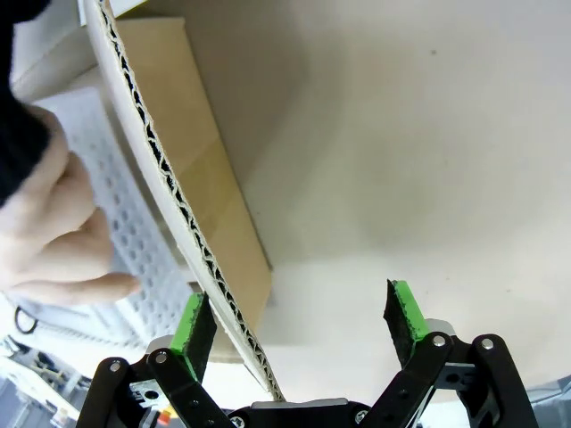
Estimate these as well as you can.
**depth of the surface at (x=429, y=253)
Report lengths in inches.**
11.0 inches.

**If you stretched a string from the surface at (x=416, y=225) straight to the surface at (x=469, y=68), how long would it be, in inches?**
5.4 inches.

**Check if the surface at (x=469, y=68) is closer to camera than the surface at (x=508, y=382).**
No.

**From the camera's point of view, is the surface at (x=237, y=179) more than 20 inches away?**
No.

